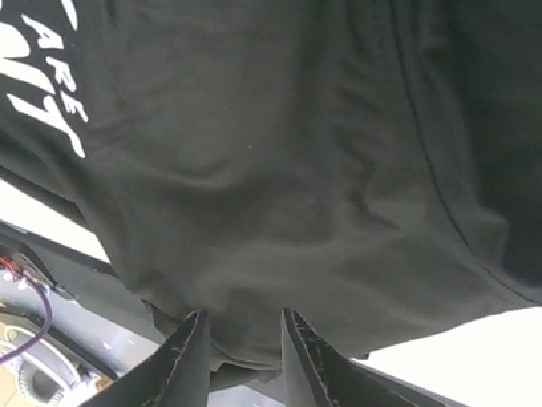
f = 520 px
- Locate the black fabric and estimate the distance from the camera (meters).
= (320, 129), 0.174 metres
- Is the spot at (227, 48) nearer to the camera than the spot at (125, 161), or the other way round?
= spot at (227, 48)
